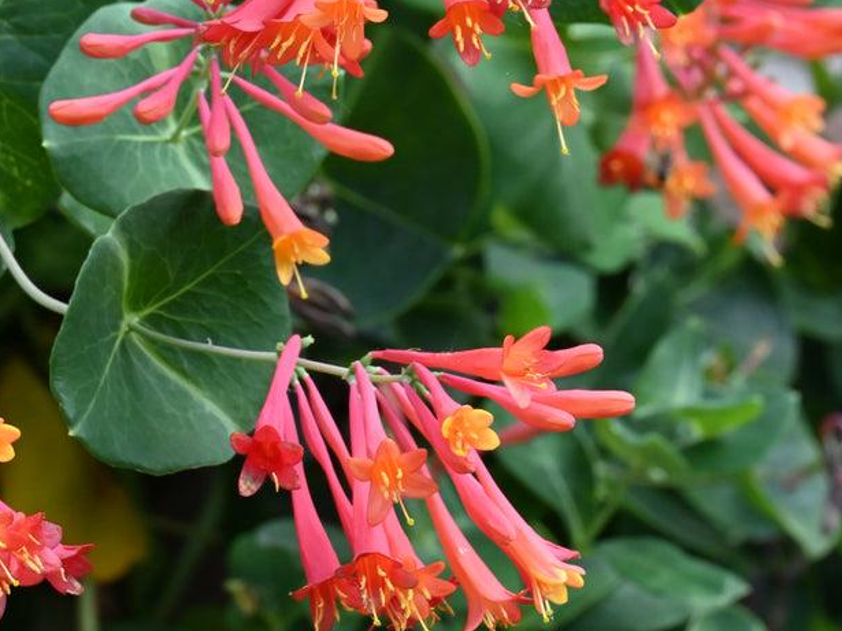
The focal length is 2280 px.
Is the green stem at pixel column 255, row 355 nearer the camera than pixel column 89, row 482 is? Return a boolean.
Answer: True
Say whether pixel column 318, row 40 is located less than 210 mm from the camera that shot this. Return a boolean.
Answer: False
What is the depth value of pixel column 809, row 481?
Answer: 69.8 cm
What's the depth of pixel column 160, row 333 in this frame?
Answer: 45.4 cm
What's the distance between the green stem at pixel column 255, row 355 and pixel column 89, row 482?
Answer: 23.2 cm
